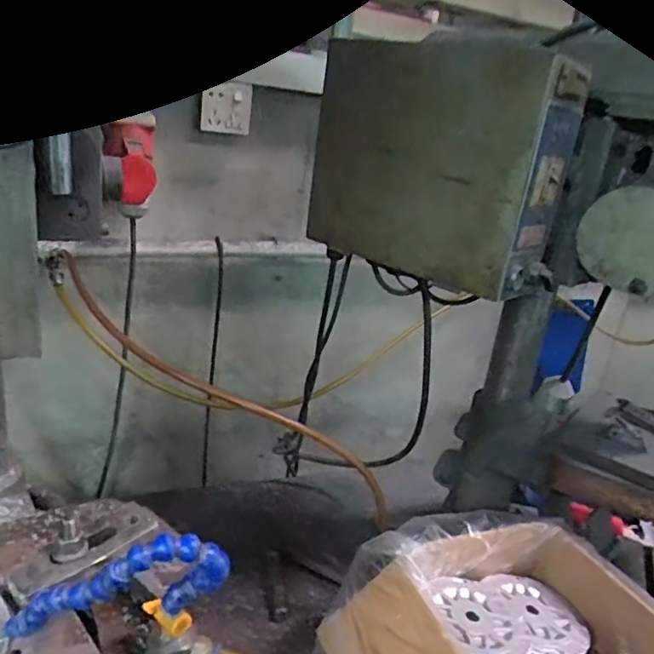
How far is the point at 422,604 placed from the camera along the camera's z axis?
0.629m

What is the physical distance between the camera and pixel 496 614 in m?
0.695

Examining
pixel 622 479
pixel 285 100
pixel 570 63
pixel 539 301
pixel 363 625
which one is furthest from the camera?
pixel 285 100

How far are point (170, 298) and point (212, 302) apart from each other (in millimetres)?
81

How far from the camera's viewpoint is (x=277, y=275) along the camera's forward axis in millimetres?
1191

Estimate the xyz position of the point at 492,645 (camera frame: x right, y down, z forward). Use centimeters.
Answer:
(18.5, 35.5, 65.3)

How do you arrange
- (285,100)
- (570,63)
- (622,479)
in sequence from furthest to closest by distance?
(285,100) > (622,479) > (570,63)

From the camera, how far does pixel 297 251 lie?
114.4 centimetres

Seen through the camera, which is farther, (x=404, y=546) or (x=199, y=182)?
(x=199, y=182)

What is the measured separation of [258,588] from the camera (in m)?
0.894

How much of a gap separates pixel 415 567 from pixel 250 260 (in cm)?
68.9

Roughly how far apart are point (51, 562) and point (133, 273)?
638 millimetres

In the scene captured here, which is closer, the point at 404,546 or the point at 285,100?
the point at 404,546

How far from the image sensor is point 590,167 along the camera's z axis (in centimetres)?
69.8

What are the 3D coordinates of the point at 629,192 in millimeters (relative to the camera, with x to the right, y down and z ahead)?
(331, -146, 638)

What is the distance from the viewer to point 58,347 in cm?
109.0

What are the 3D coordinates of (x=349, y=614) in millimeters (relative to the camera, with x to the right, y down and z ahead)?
(25, 324, 659)

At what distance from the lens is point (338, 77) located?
71.5cm

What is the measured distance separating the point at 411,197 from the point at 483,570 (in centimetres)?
50.0

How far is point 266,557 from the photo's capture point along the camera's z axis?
93.4 centimetres

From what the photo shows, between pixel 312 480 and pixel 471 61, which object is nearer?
pixel 471 61

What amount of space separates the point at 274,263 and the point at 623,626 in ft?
2.689

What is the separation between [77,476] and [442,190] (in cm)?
92.3
